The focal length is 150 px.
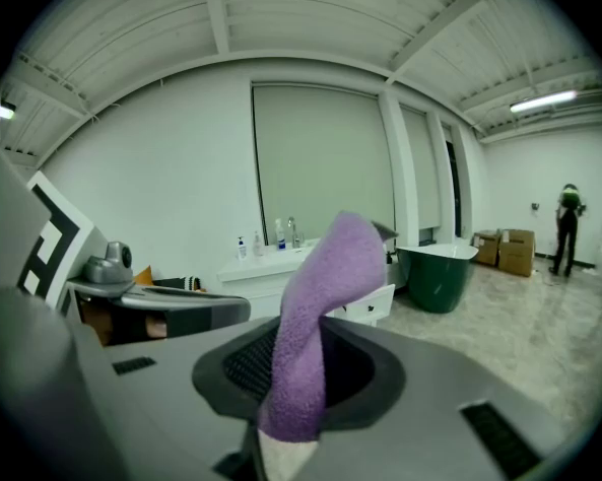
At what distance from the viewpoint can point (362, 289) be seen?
0.323 feet

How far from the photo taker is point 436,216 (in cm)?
185.2

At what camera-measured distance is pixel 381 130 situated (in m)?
1.51

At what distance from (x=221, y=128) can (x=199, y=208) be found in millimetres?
709

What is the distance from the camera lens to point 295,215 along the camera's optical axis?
144.3 cm

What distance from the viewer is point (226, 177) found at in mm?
1113

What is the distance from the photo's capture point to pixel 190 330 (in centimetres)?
8.6

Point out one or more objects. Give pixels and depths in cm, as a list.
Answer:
- drawer (380, 303): 74.9 cm

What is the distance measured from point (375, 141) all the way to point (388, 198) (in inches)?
27.56

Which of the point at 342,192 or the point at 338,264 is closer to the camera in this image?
the point at 338,264

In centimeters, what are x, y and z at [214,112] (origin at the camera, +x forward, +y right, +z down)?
(100.5, -76.1, -112.4)

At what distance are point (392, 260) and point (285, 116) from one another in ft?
6.22

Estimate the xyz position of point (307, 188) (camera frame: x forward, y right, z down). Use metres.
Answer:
(1.427, 0.058, -0.503)

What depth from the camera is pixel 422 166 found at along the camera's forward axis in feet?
5.57

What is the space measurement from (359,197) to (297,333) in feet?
5.57

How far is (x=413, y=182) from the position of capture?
1.50 metres

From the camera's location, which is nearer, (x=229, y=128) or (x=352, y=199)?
(x=229, y=128)

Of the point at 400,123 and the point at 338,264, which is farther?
the point at 400,123
